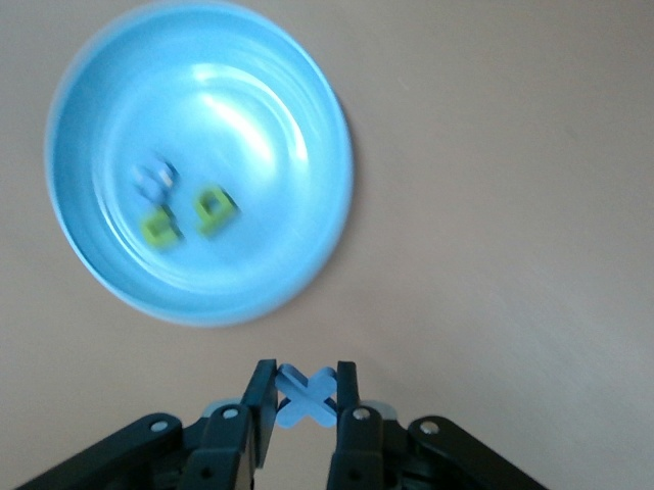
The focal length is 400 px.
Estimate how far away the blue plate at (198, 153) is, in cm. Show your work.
Actual span ~ 19.9 cm
Opposite edges: (46, 164), (352, 164)
Apparent span = 352 - 46 = 306 px
Distance = focal length * actual span / apparent span = 400 * 19.9 / 306 = 26.0 cm
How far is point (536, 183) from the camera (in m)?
0.25
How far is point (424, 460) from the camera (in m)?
0.10
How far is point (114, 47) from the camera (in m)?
0.25
